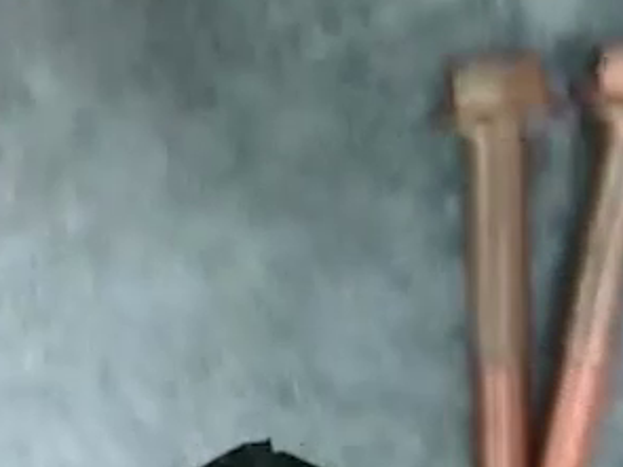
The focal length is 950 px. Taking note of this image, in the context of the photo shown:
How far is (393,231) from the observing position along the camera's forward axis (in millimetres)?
160

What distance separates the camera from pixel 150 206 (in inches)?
6.34

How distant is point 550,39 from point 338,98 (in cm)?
3.4

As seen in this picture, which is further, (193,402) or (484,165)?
(193,402)

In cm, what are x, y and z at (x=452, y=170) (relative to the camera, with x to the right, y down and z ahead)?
(2.3, -1.0, 15.7)

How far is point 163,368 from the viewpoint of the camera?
6.56 inches

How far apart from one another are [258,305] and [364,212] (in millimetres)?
24

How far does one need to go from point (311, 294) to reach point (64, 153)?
4.7 cm

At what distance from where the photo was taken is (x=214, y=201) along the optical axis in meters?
0.160

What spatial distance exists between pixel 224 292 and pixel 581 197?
0.202ft

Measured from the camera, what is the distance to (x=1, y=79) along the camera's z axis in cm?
15.8

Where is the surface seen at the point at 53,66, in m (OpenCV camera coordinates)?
(-0.041, -0.027, 0.157)

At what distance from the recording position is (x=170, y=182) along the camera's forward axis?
16.0cm

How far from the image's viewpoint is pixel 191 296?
16.4 centimetres

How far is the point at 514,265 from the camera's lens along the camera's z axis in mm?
150

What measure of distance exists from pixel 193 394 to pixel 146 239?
0.094ft

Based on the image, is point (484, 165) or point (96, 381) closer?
point (484, 165)

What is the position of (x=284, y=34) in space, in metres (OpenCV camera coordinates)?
(-0.004, -0.031, 0.154)

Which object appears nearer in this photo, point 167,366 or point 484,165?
point 484,165

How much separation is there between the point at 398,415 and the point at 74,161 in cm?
7.0

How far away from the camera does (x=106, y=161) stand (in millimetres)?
160
